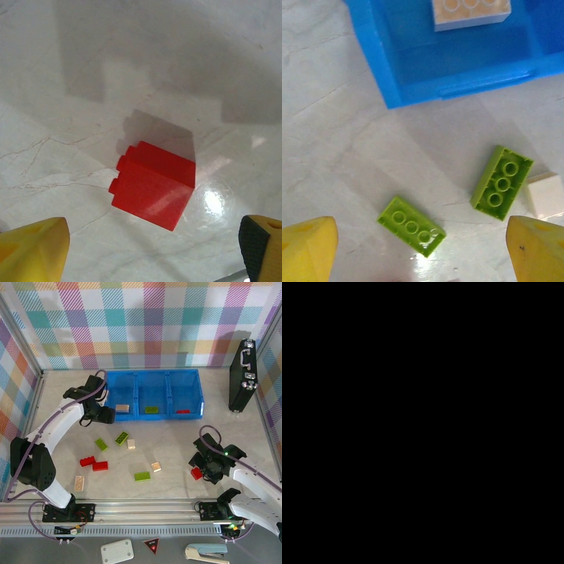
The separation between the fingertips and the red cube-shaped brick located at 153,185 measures 3.1 cm.
